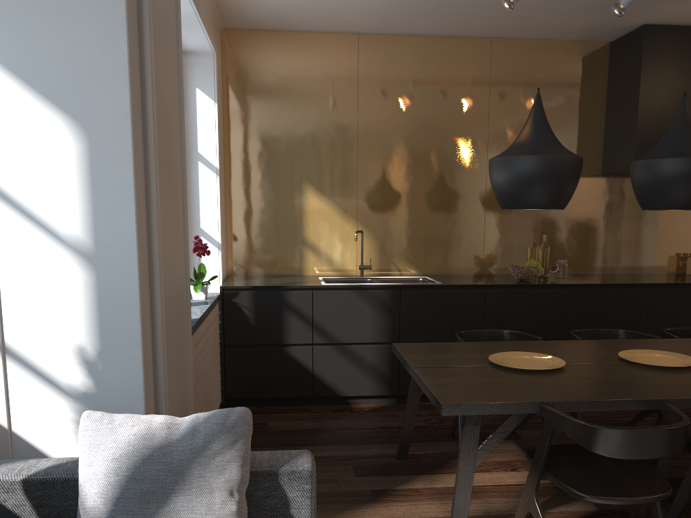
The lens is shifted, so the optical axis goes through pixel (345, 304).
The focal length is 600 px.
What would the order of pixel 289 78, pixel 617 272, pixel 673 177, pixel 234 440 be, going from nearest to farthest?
pixel 234 440, pixel 673 177, pixel 289 78, pixel 617 272

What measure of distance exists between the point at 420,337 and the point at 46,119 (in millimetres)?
2986

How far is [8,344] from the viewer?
1.99m

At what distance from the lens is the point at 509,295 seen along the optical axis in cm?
436

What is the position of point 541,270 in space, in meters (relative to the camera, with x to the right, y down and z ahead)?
(1.49, -0.26, 4.54)

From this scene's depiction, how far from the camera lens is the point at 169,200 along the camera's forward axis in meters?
2.51

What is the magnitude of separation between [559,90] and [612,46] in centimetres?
54

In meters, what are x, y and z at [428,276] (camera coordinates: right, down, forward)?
(0.68, -0.22, 4.84)

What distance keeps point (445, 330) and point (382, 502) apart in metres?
1.73

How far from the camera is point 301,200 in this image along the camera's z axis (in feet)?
15.8

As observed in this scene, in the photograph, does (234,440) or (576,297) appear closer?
(234,440)

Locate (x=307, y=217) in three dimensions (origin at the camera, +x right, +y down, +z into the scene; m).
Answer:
(-0.31, -0.70, 4.83)

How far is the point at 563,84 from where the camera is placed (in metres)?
4.87

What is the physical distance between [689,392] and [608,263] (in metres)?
2.94

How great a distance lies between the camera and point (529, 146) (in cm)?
260

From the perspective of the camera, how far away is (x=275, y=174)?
15.6 feet

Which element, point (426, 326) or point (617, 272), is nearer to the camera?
point (426, 326)

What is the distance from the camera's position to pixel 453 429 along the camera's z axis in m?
3.66

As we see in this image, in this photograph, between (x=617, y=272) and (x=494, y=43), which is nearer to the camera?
(x=494, y=43)

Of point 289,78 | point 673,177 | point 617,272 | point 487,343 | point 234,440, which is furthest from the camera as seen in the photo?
point 617,272

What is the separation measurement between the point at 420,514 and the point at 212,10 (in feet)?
11.5

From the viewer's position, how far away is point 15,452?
2.04m

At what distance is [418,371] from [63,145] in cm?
168
